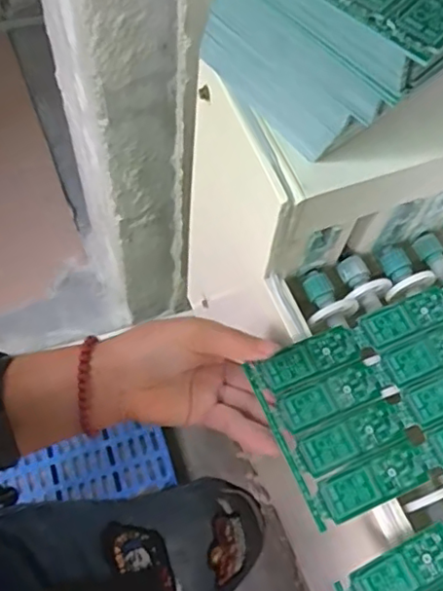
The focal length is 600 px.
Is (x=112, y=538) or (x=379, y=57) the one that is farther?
(x=112, y=538)

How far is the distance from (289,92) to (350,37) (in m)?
0.091

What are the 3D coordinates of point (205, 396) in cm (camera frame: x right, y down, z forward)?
(-1.1, 7.1, 42.8)

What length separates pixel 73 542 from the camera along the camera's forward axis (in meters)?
0.564

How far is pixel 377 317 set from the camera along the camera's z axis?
1.478ft

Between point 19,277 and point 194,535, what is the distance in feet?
4.777

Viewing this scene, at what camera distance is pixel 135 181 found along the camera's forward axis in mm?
1013

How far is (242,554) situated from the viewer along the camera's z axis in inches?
28.69

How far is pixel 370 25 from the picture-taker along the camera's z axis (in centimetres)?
27.6

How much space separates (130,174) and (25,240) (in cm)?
103.9

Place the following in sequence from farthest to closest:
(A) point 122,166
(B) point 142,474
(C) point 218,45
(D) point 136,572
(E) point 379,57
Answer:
1. (A) point 122,166
2. (B) point 142,474
3. (D) point 136,572
4. (C) point 218,45
5. (E) point 379,57

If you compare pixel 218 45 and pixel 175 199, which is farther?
pixel 175 199

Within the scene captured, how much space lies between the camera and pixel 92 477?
2.195ft

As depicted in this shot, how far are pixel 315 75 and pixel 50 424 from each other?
276 millimetres

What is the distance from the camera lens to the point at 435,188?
0.445 m

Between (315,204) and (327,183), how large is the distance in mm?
16

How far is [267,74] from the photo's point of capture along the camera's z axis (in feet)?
1.243

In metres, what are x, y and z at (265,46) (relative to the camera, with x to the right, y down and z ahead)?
(0.026, -0.149, 0.356)

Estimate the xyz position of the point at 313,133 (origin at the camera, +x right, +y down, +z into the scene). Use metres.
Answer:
(0.057, -0.102, 0.377)

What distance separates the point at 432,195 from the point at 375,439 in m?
0.185

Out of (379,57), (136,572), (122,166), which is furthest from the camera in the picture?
(122,166)

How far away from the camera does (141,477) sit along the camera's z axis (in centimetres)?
68.0
